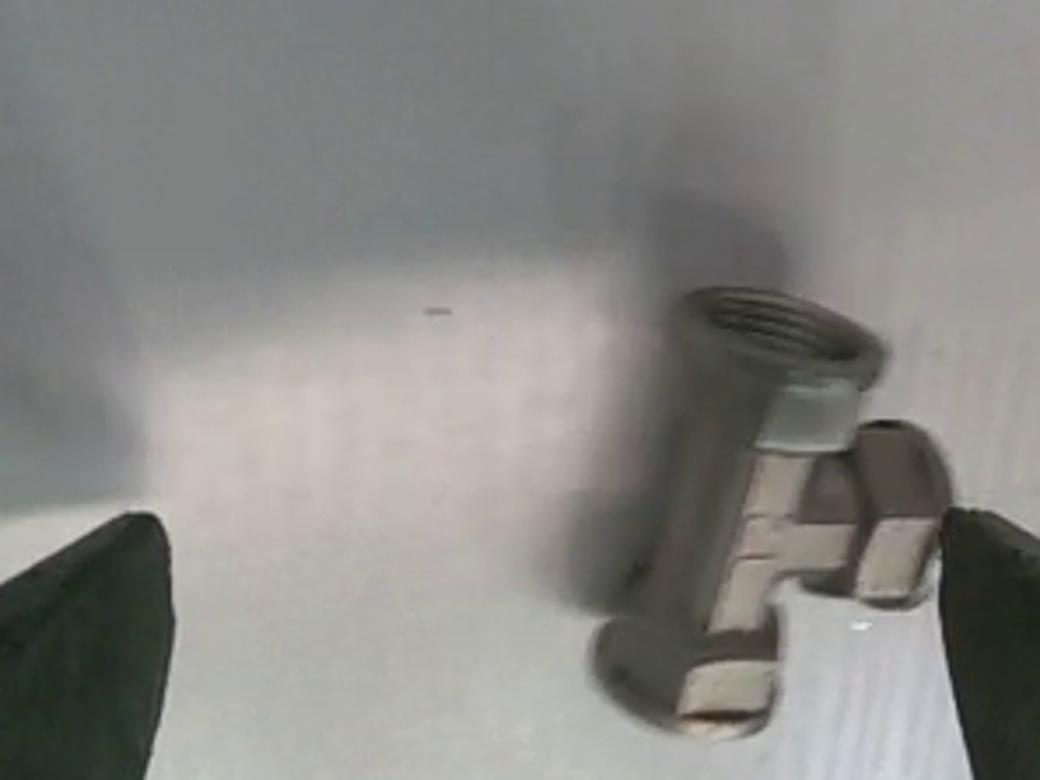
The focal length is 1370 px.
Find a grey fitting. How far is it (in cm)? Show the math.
Pixel: (786, 491)
Edge pixels: (733, 737), (834, 315)
Size in pixels = √((834 - 733)² + (737 - 315)²) = 434 px
True size ≈ 5.6 cm
Distance from the camera = focal length · true size / size in pixels = 1370 · 5.6 / 434 = 17.7 cm
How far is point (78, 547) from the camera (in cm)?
13.0
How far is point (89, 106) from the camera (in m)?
0.14
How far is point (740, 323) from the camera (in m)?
0.16
